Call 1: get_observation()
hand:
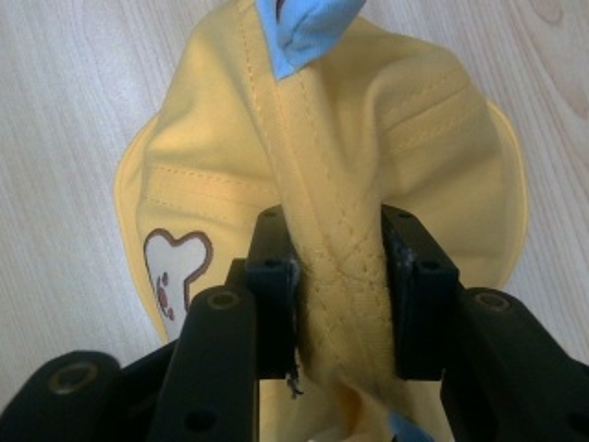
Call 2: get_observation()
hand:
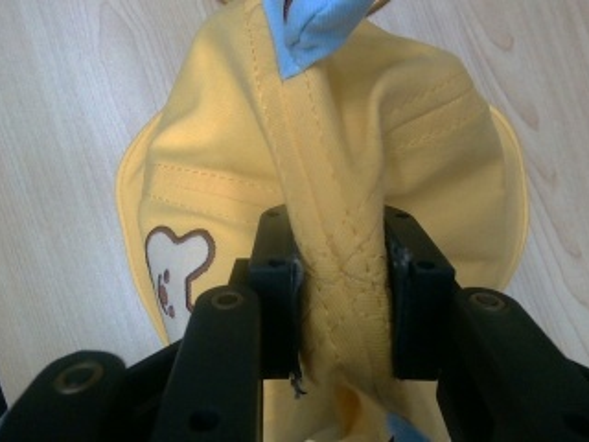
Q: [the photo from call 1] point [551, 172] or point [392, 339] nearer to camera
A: point [392, 339]
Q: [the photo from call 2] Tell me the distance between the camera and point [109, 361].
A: 2.4 inches
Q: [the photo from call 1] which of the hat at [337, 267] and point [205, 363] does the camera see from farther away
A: the hat at [337, 267]
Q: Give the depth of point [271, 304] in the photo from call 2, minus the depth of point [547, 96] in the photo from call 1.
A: -5.2 inches
